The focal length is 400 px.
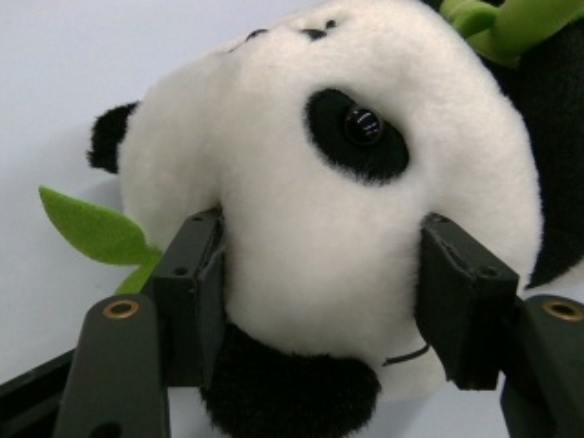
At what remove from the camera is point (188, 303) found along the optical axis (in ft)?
0.228

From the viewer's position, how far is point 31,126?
0.170 metres

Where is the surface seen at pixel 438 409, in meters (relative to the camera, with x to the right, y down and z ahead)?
(0.062, 0.081, 0.168)

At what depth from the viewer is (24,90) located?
0.179 meters

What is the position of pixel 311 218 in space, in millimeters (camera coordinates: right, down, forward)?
(4, 0, 89)

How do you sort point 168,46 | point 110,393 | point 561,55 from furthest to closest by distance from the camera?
point 168,46
point 561,55
point 110,393

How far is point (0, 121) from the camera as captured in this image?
16.6cm

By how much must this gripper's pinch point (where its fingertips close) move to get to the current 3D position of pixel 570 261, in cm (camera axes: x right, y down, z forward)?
(8.6, 0.7, 1.9)

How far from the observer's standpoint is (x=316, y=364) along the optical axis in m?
0.094

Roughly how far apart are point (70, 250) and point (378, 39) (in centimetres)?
13.0

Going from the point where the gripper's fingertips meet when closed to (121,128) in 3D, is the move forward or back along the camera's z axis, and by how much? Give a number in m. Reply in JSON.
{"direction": "forward", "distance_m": 0.030}

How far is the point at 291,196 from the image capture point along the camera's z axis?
89mm

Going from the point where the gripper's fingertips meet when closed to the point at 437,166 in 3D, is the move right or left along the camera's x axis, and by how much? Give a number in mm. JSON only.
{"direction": "right", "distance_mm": 27}

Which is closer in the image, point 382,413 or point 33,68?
point 382,413

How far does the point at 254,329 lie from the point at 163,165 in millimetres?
52

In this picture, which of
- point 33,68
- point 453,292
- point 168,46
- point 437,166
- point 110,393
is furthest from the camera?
point 168,46

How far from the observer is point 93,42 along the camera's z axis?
0.696 feet

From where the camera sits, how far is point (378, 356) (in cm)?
9.8

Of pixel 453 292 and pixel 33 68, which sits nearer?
pixel 453 292

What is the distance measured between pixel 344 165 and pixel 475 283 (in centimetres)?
3.9

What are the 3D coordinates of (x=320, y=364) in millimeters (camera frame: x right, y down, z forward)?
(7, 35, 94)

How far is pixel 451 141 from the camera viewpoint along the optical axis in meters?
0.092

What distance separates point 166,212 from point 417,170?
7.1 cm

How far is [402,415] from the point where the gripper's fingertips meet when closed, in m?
0.094

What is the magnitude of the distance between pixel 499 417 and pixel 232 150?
171 millimetres

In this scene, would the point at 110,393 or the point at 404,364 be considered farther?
the point at 404,364

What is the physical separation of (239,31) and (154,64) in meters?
0.076
